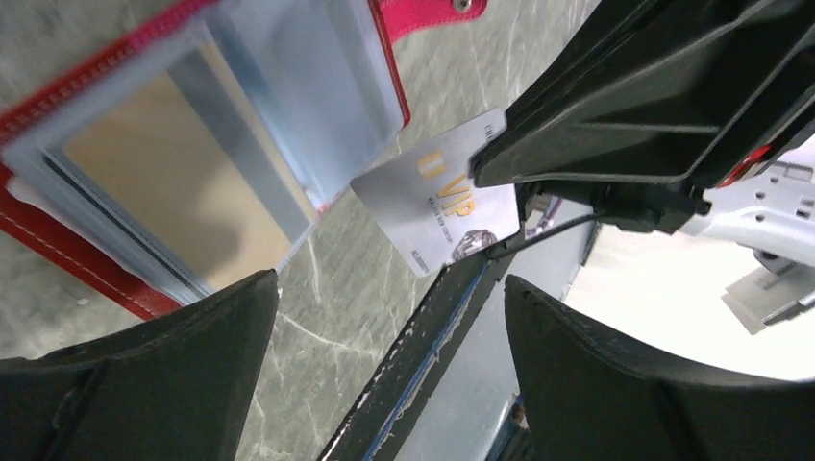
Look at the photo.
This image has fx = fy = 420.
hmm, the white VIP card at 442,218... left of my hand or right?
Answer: right
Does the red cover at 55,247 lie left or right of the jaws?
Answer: left
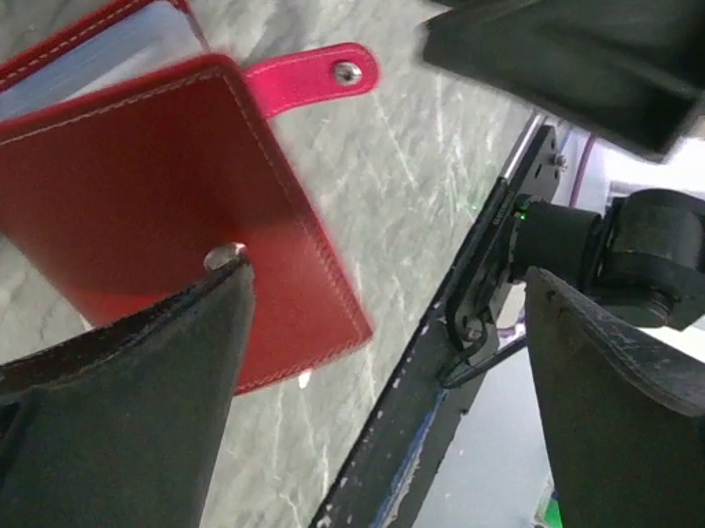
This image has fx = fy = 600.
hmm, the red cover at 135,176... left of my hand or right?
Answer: left
